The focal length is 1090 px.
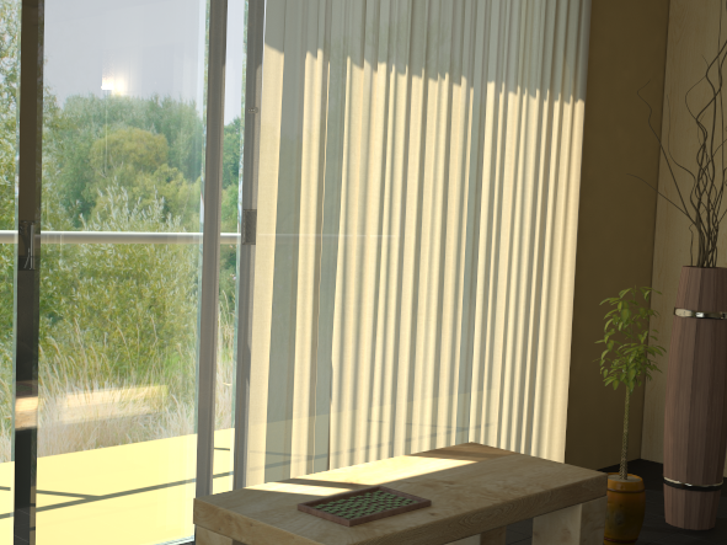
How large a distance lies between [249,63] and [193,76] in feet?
0.80

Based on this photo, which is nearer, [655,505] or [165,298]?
[165,298]

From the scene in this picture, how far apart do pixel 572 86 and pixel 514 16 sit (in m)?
0.48

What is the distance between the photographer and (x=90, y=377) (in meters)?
3.20

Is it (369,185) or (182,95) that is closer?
(182,95)

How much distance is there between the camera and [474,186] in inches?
161

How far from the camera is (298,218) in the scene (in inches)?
136

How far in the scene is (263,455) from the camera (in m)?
3.43

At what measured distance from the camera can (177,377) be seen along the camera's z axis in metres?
3.43

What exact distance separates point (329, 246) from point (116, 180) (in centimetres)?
73

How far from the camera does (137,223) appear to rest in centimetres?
328

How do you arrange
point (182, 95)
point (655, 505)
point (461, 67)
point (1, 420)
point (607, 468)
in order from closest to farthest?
1. point (1, 420)
2. point (182, 95)
3. point (461, 67)
4. point (655, 505)
5. point (607, 468)

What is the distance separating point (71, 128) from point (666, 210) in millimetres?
2979

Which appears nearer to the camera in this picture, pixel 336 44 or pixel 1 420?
pixel 1 420

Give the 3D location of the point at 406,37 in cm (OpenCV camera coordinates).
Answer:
(15, -80, 375)

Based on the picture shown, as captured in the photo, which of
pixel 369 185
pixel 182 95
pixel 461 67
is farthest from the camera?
pixel 461 67

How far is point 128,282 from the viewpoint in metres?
3.27

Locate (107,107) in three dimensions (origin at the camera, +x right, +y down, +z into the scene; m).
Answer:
(-0.74, -0.48, 3.18)

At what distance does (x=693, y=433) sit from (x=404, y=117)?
5.15 feet

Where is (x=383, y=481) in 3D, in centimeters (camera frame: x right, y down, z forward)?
(5, 57, 298)

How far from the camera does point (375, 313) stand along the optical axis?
3747mm

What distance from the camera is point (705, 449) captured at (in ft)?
13.1

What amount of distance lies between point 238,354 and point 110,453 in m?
0.56
